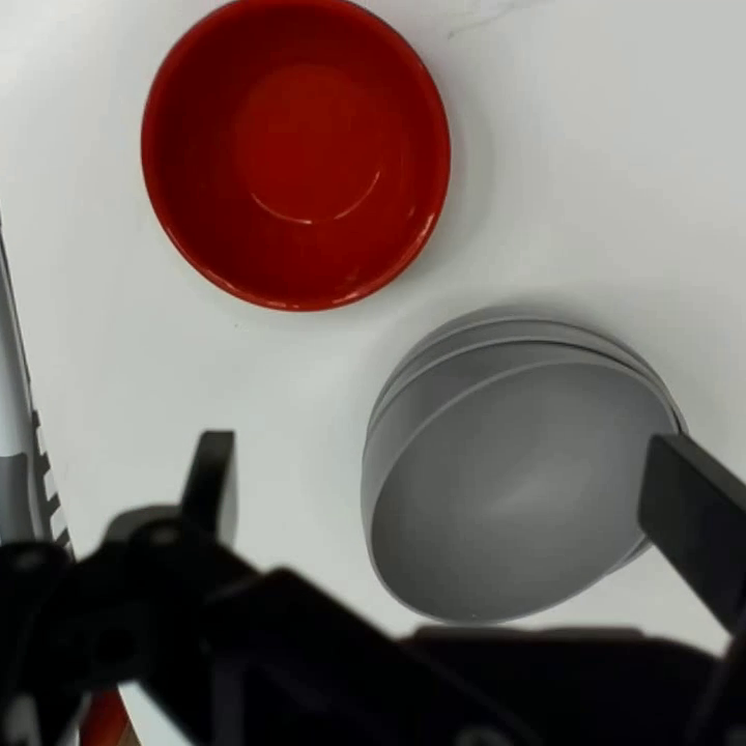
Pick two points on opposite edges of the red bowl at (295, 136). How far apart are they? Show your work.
Real size ~ 16.2 cm
Opposite edges: (142, 155), (449, 155)
Size in pixels = 449 - 142 = 307 px
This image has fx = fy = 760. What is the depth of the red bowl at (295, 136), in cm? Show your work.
Distance from the camera = focal length * real size / size in pixels = 760 * 16.2 / 307 = 40.1 cm
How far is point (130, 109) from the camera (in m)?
0.455
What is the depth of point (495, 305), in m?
0.465
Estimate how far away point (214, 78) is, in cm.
41.3
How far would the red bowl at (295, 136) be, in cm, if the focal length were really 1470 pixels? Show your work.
Distance from the camera = focal length * real size / size in pixels = 1470 * 16.2 / 307 = 77.6 cm
